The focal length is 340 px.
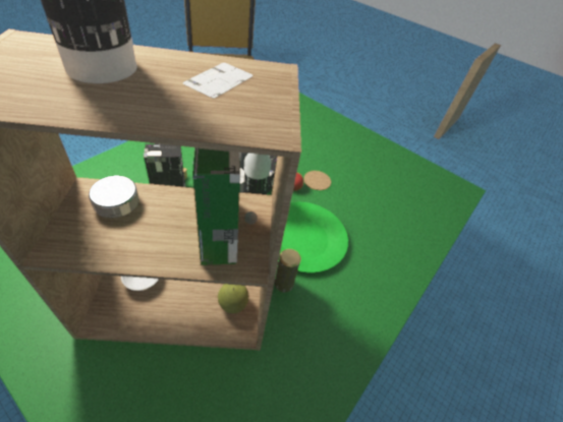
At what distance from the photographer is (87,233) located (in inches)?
24.49

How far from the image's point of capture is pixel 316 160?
4.337 feet

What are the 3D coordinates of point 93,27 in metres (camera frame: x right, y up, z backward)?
(-0.212, 0.206, -0.378)

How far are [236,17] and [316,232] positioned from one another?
1.659m

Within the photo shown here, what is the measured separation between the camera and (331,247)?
40.99 inches

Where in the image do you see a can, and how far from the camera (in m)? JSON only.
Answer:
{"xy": [114, 196], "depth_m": 0.641}

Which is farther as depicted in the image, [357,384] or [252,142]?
[357,384]

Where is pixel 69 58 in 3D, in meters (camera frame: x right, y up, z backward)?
(-0.253, 0.182, -0.403)

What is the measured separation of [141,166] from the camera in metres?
1.184

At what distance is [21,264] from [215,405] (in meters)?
0.463

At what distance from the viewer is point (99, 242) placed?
0.613 meters

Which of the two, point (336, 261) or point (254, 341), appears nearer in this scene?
point (254, 341)

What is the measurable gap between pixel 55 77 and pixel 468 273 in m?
2.001

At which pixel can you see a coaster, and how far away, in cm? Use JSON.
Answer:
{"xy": [317, 180], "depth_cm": 123.9}

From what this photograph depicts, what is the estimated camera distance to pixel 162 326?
0.822 m

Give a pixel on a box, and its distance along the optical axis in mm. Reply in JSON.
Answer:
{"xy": [164, 165], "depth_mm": 1000}

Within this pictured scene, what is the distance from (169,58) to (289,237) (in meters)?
0.665

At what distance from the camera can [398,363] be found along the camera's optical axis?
4.923 feet

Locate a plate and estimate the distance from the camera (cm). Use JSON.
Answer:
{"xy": [315, 236], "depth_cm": 106.7}

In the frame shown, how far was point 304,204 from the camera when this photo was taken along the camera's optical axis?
1130 mm
